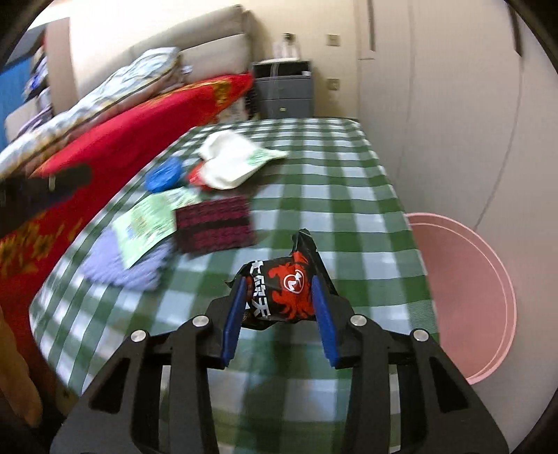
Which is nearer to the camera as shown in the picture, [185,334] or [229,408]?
[185,334]

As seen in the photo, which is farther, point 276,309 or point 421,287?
point 421,287

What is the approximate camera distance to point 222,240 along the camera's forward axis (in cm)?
20.6

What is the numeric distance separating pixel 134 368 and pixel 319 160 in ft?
1.14

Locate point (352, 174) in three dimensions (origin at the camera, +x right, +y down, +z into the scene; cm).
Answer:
(11.0, -8.1, 29.7)

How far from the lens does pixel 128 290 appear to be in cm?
17.6

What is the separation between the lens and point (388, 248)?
19.2 centimetres

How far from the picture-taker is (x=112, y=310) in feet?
0.52

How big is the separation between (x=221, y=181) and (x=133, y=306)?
180mm

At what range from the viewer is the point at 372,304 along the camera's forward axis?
0.15 meters

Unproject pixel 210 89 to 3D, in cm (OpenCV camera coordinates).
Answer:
(-27.0, -55.8, 68.7)

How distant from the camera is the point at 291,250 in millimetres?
202

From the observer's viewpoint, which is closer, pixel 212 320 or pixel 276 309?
pixel 212 320

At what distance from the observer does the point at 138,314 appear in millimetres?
157

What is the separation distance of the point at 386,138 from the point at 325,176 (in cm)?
69.2

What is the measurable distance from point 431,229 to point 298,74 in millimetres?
1189

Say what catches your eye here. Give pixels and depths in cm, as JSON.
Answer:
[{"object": "black-and-red snack wrapper", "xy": [284, 292], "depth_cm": 11.1}, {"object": "green-checked tablecloth", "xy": [335, 196], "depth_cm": 25.9}]

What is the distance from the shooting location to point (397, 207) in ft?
0.76
